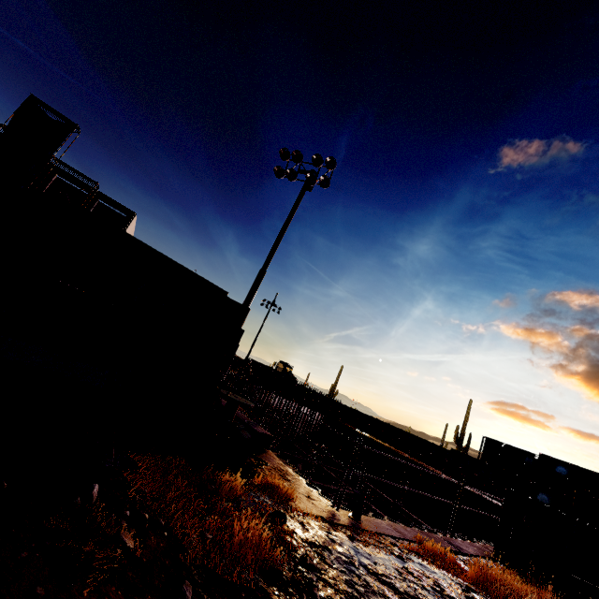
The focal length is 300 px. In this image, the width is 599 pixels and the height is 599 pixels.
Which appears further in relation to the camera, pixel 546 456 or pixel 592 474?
pixel 546 456

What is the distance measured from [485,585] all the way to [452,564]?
0.52m

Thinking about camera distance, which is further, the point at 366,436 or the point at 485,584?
the point at 366,436

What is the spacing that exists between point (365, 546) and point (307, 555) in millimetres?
1748

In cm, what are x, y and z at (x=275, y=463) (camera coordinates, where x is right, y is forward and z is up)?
(-57, 710, -389)

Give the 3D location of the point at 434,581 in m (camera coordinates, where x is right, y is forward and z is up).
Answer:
(2.07, 4.59, -4.32)

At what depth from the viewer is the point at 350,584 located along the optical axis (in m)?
3.55

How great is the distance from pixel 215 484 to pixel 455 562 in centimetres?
511

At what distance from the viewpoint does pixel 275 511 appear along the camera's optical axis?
410 cm

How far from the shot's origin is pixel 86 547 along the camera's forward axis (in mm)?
2361

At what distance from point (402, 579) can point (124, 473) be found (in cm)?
410

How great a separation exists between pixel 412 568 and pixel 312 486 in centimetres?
253

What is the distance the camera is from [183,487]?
3.83m

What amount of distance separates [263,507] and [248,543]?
1071 mm

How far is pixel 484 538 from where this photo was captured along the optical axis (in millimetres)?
22578

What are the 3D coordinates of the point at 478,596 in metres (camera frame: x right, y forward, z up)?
(2.75, 4.59, -4.56)

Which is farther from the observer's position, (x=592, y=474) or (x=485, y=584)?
(x=592, y=474)

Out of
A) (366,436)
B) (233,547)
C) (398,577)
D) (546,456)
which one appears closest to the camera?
(233,547)

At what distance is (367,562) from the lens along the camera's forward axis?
4281 mm

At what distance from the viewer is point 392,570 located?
4.39 m

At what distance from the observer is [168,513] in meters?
3.21

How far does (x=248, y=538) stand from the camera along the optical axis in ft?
10.8

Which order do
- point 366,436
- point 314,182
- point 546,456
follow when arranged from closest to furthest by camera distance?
point 314,182 → point 546,456 → point 366,436
